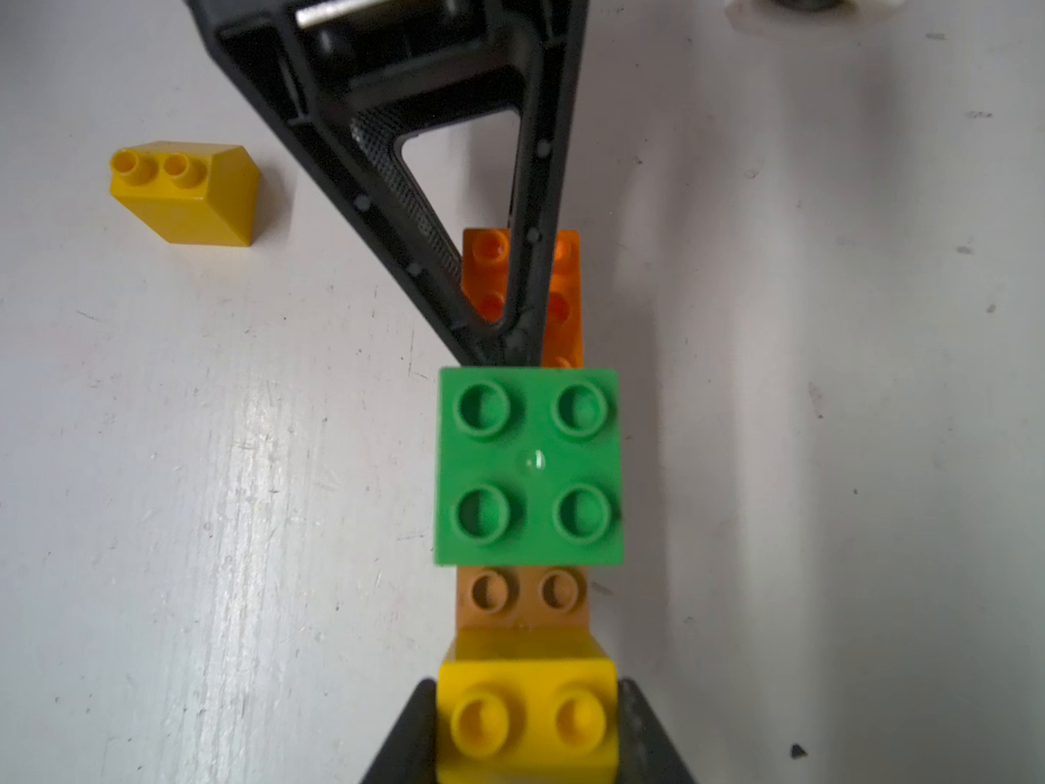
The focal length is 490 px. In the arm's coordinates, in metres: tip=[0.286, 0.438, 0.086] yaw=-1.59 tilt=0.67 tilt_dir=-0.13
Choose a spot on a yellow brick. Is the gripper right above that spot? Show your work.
Yellow brick: at (528, 736)
Where the gripper would land: (524, 703)
Offset right in the picture ≈ -0.001 m
Offset up in the picture ≈ 0.000 m
Picture right, in the arm's axes = (cos(yaw), sin(yaw)) = (cos(-1.59), sin(-1.59)) = (-0.019, -1.000)
Picture up, in the arm's axes = (-sin(yaw), cos(yaw)) = (1.000, -0.019)
Move = offset right × picture right + offset up × picture up = -0.001 × (-0.019, -1.000) + 0.000 × (1.000, -0.019) = (0.000, 0.001) m
Target = tip + move = (0.286, 0.438) + (0.000, 0.001) = (0.286, 0.439) m
Length of the move = √(0.000² + 0.001²) = 0.001 m
Lined up (within 0.02 m)? 0.001 < 0.02, so yes
